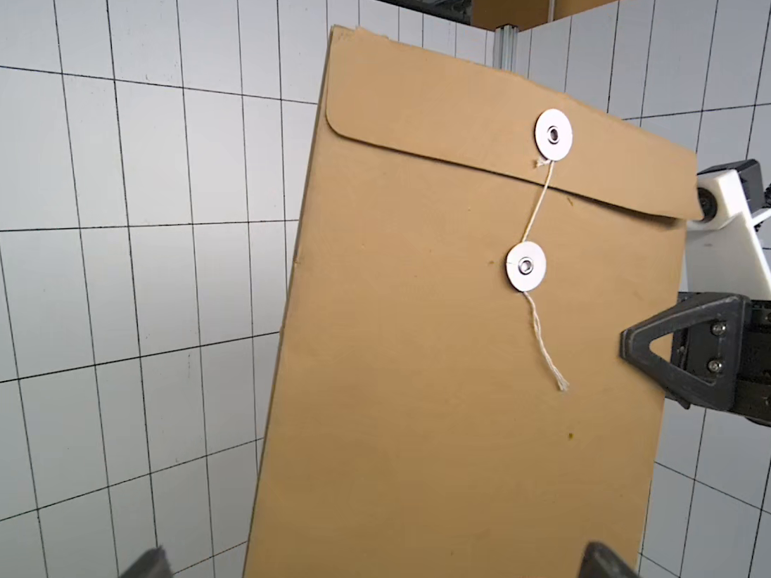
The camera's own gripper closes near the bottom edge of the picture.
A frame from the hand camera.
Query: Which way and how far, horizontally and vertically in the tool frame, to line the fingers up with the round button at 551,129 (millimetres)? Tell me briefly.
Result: Move 101 mm to the right and 50 mm up.
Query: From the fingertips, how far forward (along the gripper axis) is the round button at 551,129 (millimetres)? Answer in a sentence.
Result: Moving straight along its axis, the tool tip reaches the level of the round button at 551,129 after 195 mm.
